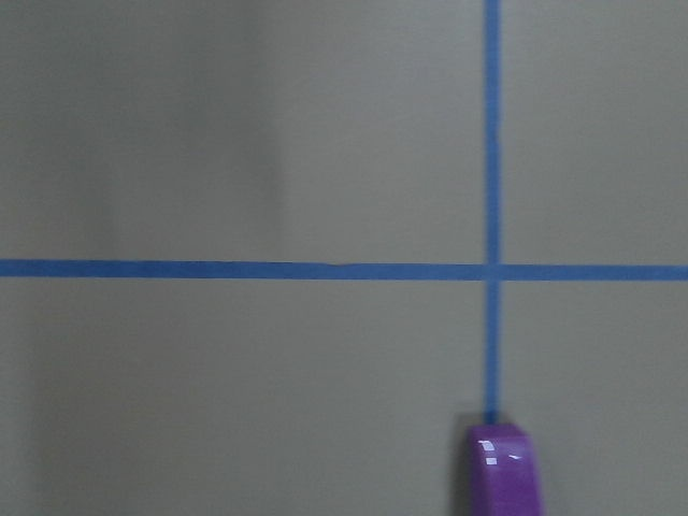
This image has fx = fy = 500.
Distance of the point at (258, 241) from the lens (meters)? Digits only. -> 0.29
What distance is the point at (230, 328) from the camera at (meters)? Digits only. -> 0.30
From the point at (38, 326), how far is the point at (258, 241) (meters)? Digits only. -> 0.13
Could you estimate how far the point at (112, 186) is from the camera (meters)? Digits only. -> 0.28
